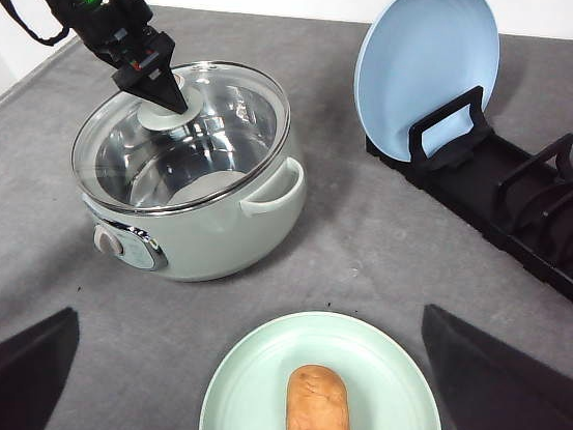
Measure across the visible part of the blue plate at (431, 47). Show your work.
Physical size ≈ 19.4 cm
Opposite edges: (357, 111), (493, 16)
Size in pixels = √((493 − 357)² + (111 − 16)²) = 166 px
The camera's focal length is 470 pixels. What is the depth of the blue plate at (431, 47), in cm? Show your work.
Distance from the camera = focal length × physical size / size in pixels = 470 × 19.4 / 166 = 54.9 cm
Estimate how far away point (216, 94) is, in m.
0.572
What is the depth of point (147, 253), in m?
0.471
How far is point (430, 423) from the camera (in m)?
0.382
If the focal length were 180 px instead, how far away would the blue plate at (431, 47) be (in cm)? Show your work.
Distance from the camera = focal length × physical size / size in pixels = 180 × 19.4 / 166 = 21.0 cm
